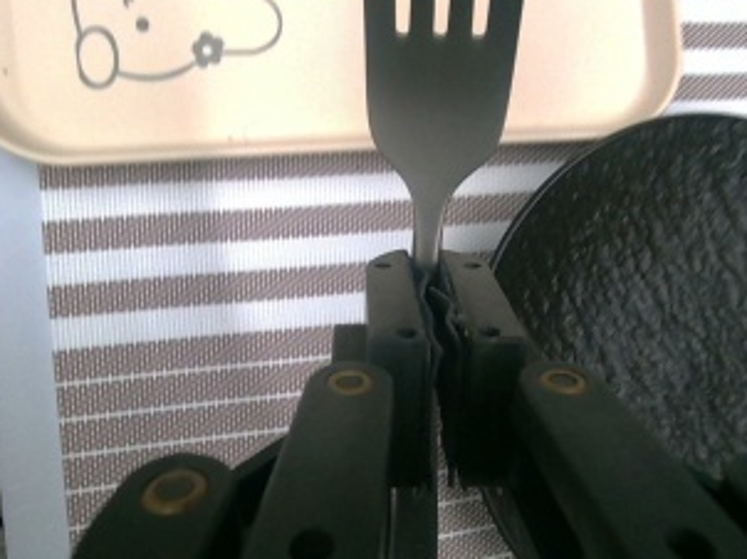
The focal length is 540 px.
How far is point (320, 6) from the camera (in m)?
0.202
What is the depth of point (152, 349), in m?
0.194
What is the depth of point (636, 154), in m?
0.207
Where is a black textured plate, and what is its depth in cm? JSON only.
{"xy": [698, 256], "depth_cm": 22.2}
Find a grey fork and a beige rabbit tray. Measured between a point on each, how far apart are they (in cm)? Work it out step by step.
Grey fork: at (436, 75), depth ≈ 10.4 cm
Beige rabbit tray: at (127, 63), depth ≈ 18.9 cm
Offset in the image plane ≈ 10.5 cm
Depth offset = 18.9 − 10.4 = 8.5 cm
Distance = √(offset in the image plane² + depth offset²) = √(10.5² + 8.5²) = 13.5 cm
